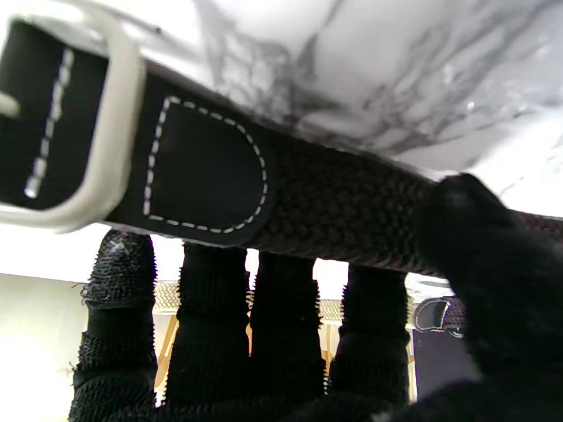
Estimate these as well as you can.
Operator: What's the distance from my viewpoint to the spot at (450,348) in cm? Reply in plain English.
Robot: It's 43.8 cm away.
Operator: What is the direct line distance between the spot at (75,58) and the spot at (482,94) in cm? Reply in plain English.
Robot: Just about 8.6 cm.
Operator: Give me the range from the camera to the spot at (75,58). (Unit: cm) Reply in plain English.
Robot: Somewhere near 6.1 cm.
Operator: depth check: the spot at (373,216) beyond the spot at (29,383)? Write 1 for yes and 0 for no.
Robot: 0
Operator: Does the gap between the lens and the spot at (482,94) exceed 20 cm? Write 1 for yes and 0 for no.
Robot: 0
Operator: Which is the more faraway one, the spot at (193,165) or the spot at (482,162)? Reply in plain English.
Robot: The spot at (482,162) is more distant.
